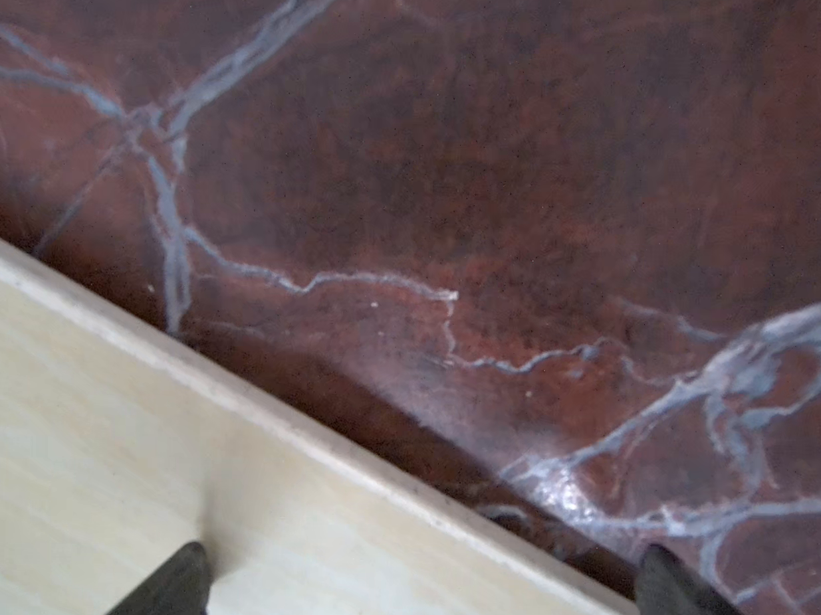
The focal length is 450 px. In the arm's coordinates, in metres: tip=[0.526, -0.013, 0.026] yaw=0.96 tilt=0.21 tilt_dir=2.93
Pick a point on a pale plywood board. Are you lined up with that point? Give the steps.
Pale plywood board: at (24, 443)
Going straight down, the gripper lands at: (428, 509)
Gap right in the image ≈ -0.096 m
Gap up in the image ≈ 0.016 m
Image right, in the arm's axes = (cos(yaw), sin(yaw)) = (cos(0.96), sin(0.96)) = (0.574, 0.819)
Image up, in the arm's axes = (-sin(yaw), cos(yaw)) = (-0.819, 0.574)
Move = gap right · image right + gap up · image up = -0.096 · (0.574, 0.819) + 0.016 · (-0.819, 0.574) = (-0.068, -0.069) m
Goal = tip + move = (0.526, -0.013) + (-0.068, -0.069) = (0.458, -0.082) m
Distance to move = √((-0.068)² + (-0.069)²) = 0.097 m
Lined up (within 0.02 m)? 0.097 ≥ 0.02, so no
